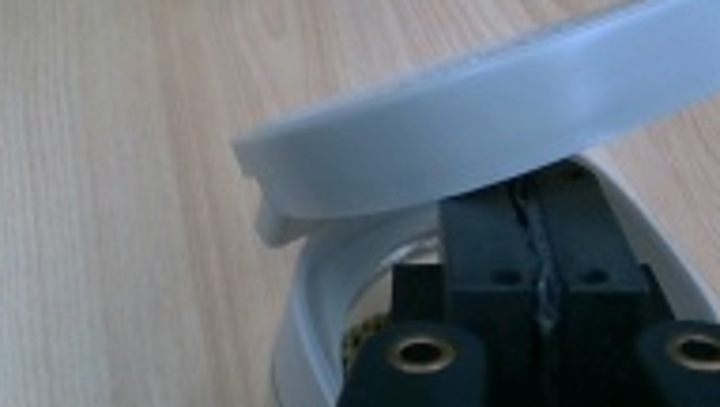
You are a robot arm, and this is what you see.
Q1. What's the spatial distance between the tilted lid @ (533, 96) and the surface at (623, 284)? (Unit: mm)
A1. 20mm

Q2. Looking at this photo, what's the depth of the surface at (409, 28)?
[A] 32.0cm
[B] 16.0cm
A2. A

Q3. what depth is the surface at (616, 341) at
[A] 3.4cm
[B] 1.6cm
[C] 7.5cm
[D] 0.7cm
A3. C

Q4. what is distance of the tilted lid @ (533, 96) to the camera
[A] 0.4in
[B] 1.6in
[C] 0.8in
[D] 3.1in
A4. D

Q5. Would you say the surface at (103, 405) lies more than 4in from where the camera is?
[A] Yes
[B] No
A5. A

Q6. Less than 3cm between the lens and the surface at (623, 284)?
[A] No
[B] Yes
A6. A

